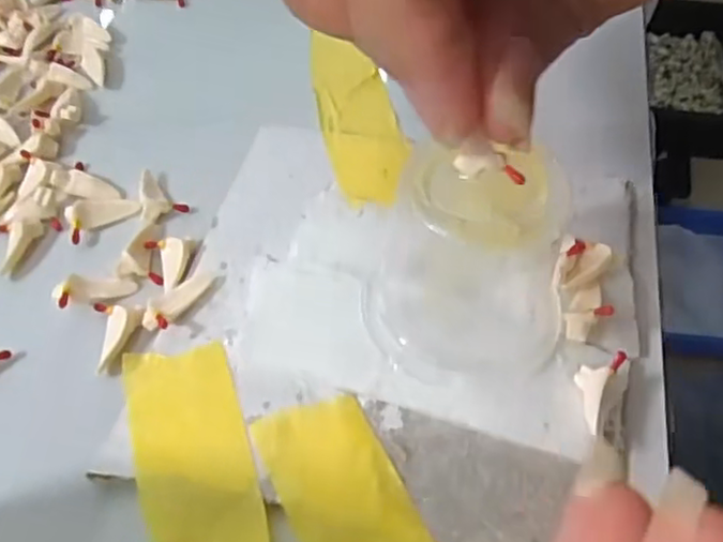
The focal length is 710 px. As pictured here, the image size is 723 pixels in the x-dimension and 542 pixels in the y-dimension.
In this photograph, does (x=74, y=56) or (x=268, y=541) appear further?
(x=74, y=56)

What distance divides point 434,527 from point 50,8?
18.5cm

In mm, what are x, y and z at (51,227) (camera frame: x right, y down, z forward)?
(-71, -10, 160)

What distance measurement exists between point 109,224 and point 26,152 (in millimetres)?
32

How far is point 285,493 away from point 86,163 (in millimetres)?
100

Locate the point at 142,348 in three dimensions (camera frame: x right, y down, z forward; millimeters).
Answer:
(-44, 16, 140)

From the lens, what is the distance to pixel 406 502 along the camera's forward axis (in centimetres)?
12.0

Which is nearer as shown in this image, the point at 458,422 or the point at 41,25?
the point at 458,422

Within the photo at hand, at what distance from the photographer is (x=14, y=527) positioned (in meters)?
0.120

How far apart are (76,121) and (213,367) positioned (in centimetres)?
8.6

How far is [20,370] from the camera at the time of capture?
0.140 metres

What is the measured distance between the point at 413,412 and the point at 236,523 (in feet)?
0.119

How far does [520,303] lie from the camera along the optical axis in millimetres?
143

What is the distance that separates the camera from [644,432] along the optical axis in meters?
0.131

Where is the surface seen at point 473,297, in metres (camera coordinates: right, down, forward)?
(0.023, 0.005, 0.143)

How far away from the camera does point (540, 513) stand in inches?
4.69

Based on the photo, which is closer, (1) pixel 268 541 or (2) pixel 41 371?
(1) pixel 268 541

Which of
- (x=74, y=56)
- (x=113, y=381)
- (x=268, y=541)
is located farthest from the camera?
(x=74, y=56)

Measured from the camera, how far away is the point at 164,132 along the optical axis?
179 millimetres

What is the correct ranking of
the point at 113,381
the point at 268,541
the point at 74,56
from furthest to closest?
1. the point at 74,56
2. the point at 113,381
3. the point at 268,541

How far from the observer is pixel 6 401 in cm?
13.6

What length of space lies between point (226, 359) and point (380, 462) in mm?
36

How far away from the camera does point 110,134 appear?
180 mm
